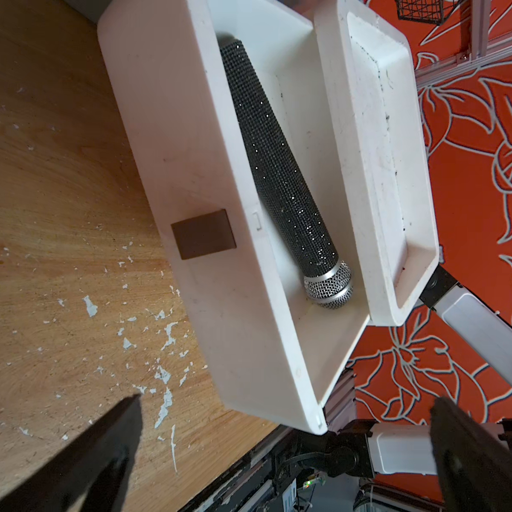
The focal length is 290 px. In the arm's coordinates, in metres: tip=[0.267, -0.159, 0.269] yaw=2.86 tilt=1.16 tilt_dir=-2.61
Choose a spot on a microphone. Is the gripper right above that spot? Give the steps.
Microphone: pixel (281, 185)
Spot straight below the gripper: (13, 365)
Gap right in the image ≈ 0.089 m
Gap up in the image ≈ 0.129 m
Image right, in the arm's axes = (cos(yaw), sin(yaw)) = (cos(2.86), sin(2.86)) = (-0.961, 0.278)
Image up, in the arm's axes = (-sin(yaw), cos(yaw)) = (-0.278, -0.961)
Move = gap right × image right + gap up × image up = 0.089 × (-0.961, 0.278) + 0.129 × (-0.278, -0.961) = (-0.121, -0.099) m
Target = tip + move = (0.267, -0.159) + (-0.121, -0.099) = (0.146, -0.258) m
Distance to move = √((-0.121)² + (-0.099)²) = 0.156 m
Lined up (within 0.02 m)? 0.156 ≥ 0.02, so no
